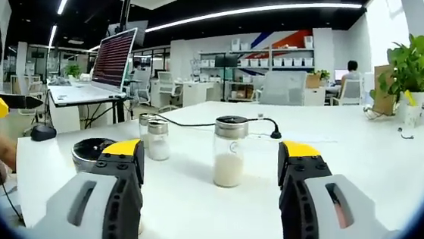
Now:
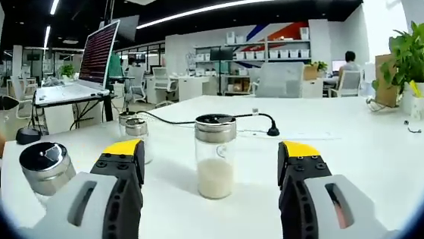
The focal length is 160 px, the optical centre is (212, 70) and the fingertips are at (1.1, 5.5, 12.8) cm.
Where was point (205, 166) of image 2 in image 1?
[219, 159]
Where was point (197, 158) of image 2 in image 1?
[214, 152]
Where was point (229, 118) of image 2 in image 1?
[242, 119]
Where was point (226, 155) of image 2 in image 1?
[237, 151]
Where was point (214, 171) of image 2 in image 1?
[227, 163]
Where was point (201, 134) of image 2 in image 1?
[220, 131]
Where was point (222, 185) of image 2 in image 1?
[234, 175]
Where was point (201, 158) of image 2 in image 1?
[216, 153]
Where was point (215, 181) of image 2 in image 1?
[228, 171]
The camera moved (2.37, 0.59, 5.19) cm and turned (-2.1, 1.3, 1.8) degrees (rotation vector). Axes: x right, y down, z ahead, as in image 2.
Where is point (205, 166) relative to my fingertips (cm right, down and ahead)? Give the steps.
In image 1: (219, 159)
Lens distortion: too large to triangulate
Depth ≈ 18.2 cm
Right of the camera ≈ -0.9 cm
Down from the camera ≈ 12.5 cm
Offset = (right, down, depth) - fingertips = (-0.9, 12.5, 18.2) - (1.1, 5.5, 12.8) = (-2.0, 7.0, 5.4) cm
Between the fingers? no
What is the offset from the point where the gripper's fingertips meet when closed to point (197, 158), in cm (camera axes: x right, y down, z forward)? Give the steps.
In image 1: (214, 152)
Lens distortion: too large to triangulate
Depth ≈ 19.1 cm
Right of the camera ≈ -1.9 cm
Down from the camera ≈ 11.7 cm
Offset = (right, down, depth) - fingertips = (-1.9, 11.7, 19.1) - (1.1, 5.5, 12.8) = (-3.0, 6.2, 6.3) cm
Between the fingers? no
